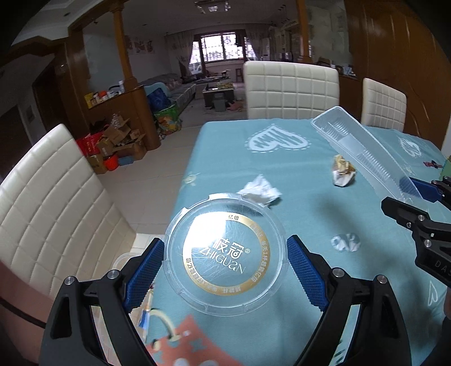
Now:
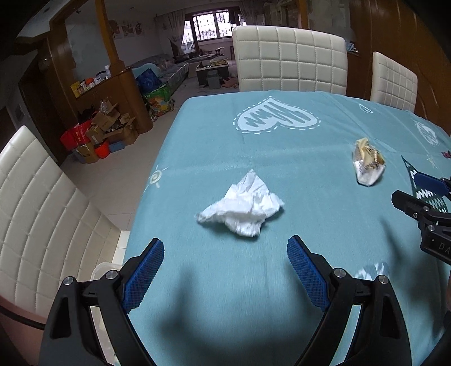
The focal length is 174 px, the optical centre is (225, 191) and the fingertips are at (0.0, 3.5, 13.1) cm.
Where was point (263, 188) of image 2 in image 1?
[268, 186]
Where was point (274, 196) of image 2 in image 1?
[276, 189]
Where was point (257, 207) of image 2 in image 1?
[265, 194]
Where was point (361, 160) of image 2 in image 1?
[338, 170]
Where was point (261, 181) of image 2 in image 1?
[267, 181]
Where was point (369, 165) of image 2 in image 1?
[342, 172]
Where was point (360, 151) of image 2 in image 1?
[337, 163]
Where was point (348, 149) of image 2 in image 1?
[329, 163]
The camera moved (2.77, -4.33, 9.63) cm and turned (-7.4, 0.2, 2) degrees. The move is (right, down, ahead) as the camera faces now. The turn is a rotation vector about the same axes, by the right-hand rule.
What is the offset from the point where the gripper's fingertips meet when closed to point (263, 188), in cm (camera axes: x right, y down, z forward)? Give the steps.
In image 1: (268, 186)
Lens distortion: small
Corrected for the turn = (268, 186) rotated by (7.4, -0.2, -2) degrees = (267, 162)
Disparity in y = 162 - 188 = -26 px
Pixels from centre = 162 - 191 = -29 px
Depth = (focal length · move down - pixels from centre · move ahead) / disparity = (174 · (-4.33) - (-29) · 9.63) / (-26) = (-753.42 - (-279.27)) / (-26) = -474.15 / (-26) = 18.2 cm
Right of the camera = (x - centre x) · depth / focal length = (263 - 225) · 18.2 / 174 = 4.0 cm
Down from the camera = (y - centre y) · depth / focal length = (188 - 191) · 18.2 / 174 = -0.3 cm
Offset = (right, down, depth) - fingertips = (4.0, -0.3, 18.2) - (0.0, 3.5, 13.1) = (4.0, -3.8, 5.1) cm
Would closing now pinch that exact spot? no
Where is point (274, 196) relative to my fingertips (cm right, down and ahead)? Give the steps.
In image 1: (276, 189)
Lens distortion: small
Corrected for the turn = (276, 189) rotated by (7.4, -0.2, -2) degrees = (275, 165)
Disparity in y = 165 - 196 = -31 px
Pixels from centre = 165 - 191 = -26 px
Depth = (focal length · move down - pixels from centre · move ahead) / disparity = (174 · (-4.33) - (-26) · 9.63) / (-31) = (-753.42 - (-250.38)) / (-31) = -503.04 / (-31) = 16.2 cm
Right of the camera = (x - centre x) · depth / focal length = (274 - 225) · 16.2 / 174 = 4.6 cm
Down from the camera = (y - centre y) · depth / focal length = (196 - 191) · 16.2 / 174 = 0.5 cm
Offset = (right, down, depth) - fingertips = (4.6, 0.5, 16.2) - (0.0, 3.5, 13.1) = (4.6, -3.0, 3.1) cm
Would closing now pinch that exact spot? no
